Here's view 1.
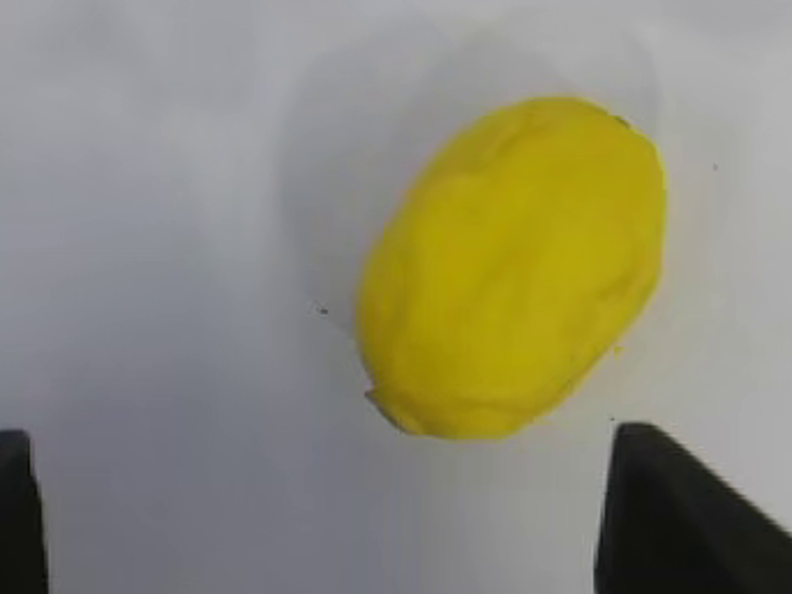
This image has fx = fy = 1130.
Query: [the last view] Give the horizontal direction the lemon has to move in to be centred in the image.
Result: left
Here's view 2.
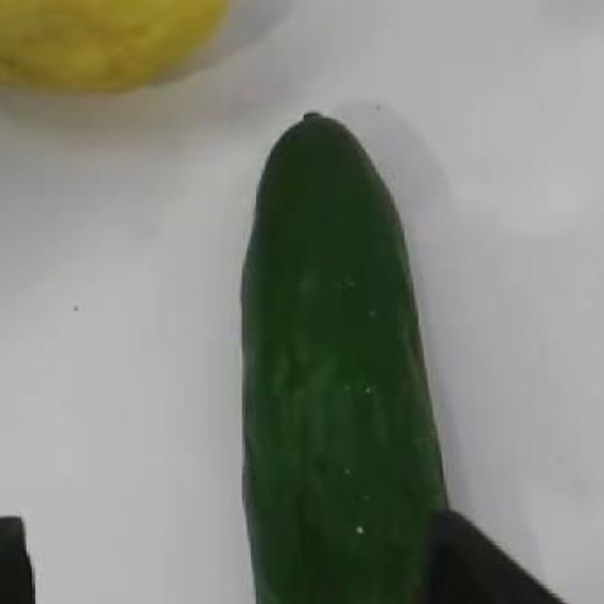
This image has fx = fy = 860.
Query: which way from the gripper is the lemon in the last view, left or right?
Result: left
